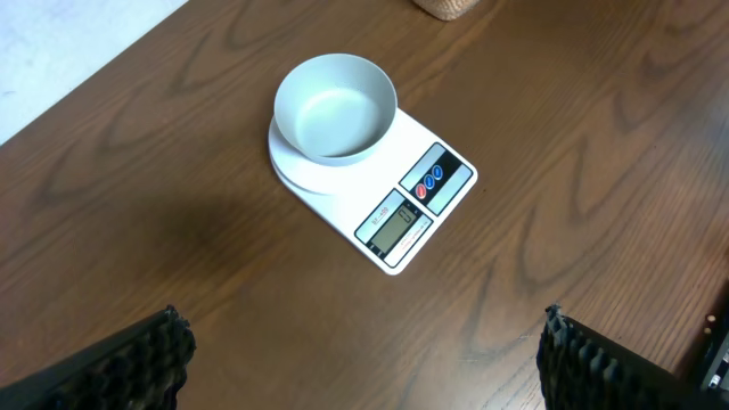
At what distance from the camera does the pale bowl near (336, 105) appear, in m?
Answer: 0.410 m
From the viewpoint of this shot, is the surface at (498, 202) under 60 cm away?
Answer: Yep
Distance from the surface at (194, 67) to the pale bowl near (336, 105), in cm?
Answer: 21.6 cm
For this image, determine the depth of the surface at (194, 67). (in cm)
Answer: 48.0 cm
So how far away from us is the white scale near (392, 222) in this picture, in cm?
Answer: 38.8 cm
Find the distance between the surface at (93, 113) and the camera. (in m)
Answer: 0.461 m
